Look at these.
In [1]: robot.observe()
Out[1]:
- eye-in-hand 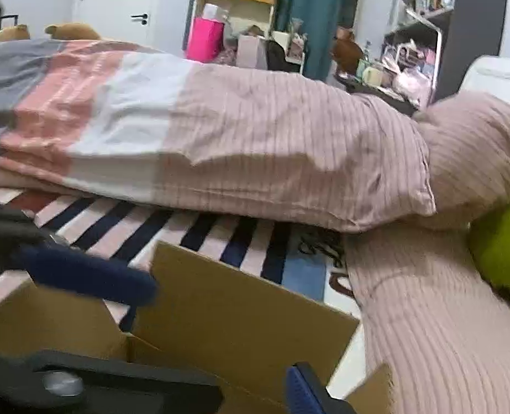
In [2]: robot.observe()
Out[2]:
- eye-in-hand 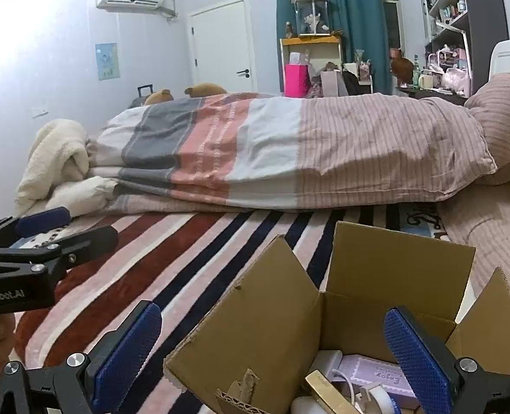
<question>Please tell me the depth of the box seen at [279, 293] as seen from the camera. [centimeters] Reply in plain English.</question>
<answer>About 19.7cm from the camera.</answer>
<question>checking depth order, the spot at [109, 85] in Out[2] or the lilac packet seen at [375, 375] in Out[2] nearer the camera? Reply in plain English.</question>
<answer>The lilac packet seen at [375, 375] in Out[2] sits closer.</answer>
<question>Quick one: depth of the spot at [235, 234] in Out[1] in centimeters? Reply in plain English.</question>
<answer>It's 56.5cm away.</answer>
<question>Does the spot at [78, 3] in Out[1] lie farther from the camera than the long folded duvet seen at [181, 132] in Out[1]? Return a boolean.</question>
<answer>True</answer>
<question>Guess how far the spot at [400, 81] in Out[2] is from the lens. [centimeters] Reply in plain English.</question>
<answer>It's about 190.1cm away.</answer>
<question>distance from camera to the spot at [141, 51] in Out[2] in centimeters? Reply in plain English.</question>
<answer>Looks like 247.5cm.</answer>
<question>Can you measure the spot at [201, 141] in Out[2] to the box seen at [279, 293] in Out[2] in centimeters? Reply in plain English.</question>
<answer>56.5cm or so.</answer>
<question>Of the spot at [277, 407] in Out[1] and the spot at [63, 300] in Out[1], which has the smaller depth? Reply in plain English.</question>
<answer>The spot at [63, 300] in Out[1] is closer to the camera.</answer>
